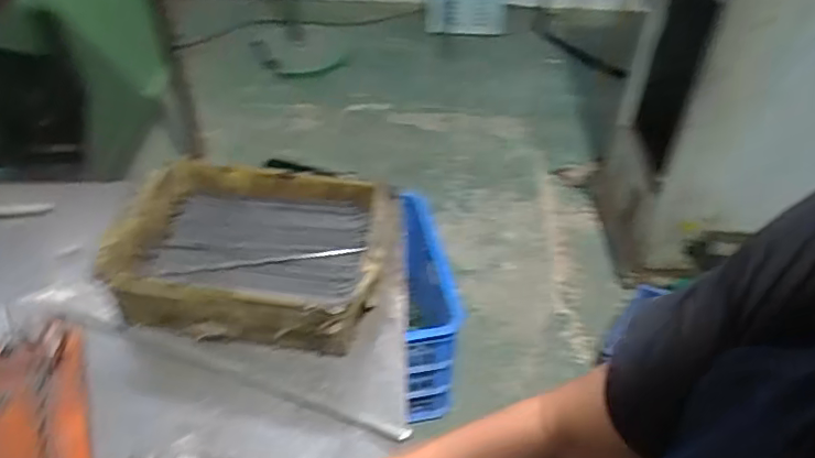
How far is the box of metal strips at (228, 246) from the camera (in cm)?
61.2
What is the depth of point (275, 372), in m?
0.54
